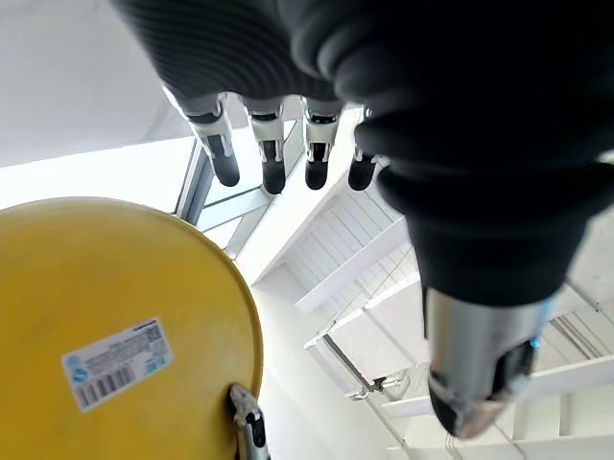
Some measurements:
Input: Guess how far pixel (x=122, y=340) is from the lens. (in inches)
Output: ~6.6in
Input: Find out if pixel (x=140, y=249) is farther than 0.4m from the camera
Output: nope
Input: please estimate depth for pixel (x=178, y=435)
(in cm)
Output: ~16.8cm
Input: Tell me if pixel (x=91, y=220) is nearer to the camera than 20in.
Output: yep
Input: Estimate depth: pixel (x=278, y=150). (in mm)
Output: ~170mm
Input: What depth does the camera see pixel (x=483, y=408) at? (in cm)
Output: ~6.8cm
